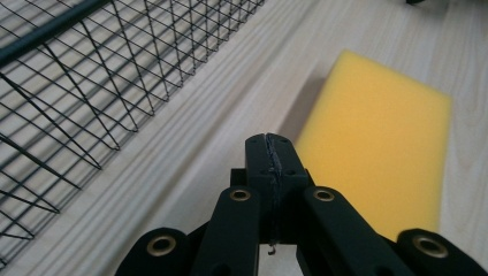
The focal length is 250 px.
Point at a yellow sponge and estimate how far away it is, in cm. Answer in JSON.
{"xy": [372, 143], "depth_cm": 12.7}
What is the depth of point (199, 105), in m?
0.157
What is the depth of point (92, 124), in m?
0.142
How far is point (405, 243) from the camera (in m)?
0.055
